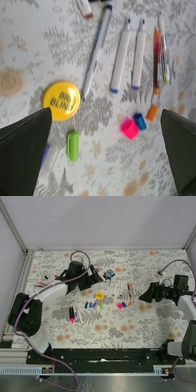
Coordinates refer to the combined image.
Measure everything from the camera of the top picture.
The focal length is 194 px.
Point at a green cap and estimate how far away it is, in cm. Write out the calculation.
Location: (72, 145)
Edge pixels: (72, 130), (72, 161)
Apparent size = 161 - 130 = 31 px
Actual size: about 4.3 cm
Depth = focal length * actual size / apparent size = 194 * 4.3 / 31 = 26.9 cm
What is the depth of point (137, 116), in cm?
33.5
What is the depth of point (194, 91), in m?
0.468
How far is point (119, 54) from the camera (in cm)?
28.5
